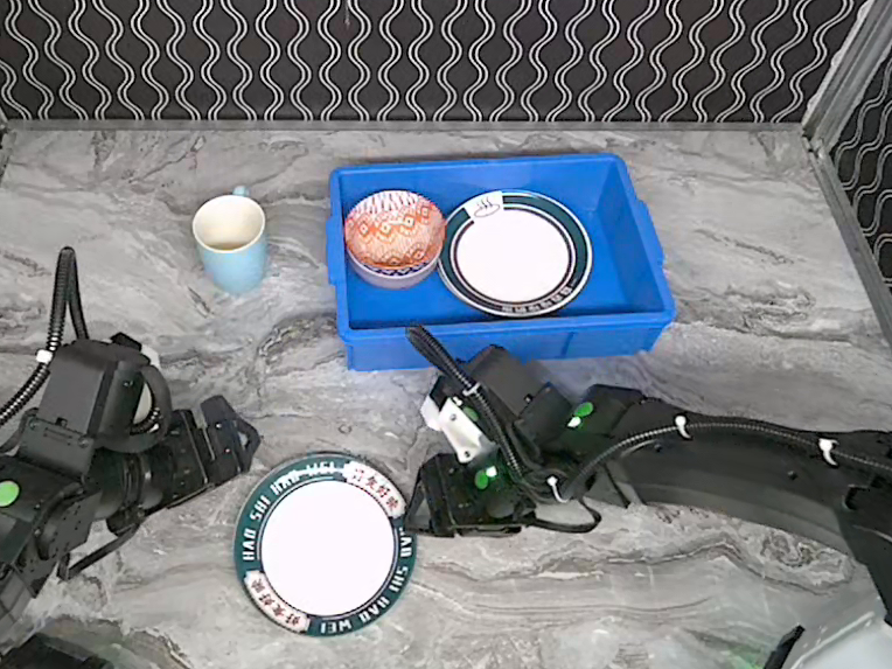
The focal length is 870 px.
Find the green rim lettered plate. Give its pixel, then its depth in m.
(327, 544), 0.858 m
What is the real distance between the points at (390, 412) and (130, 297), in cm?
34.4
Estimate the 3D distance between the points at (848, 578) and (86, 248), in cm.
92.9
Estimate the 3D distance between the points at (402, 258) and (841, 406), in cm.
51.3
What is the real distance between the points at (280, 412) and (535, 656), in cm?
34.9
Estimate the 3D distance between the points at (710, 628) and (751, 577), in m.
0.072
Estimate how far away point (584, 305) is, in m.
0.998
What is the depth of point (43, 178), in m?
1.176
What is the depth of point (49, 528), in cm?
51.8
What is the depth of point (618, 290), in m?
1.049
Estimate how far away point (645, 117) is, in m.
1.260
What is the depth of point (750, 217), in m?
1.139
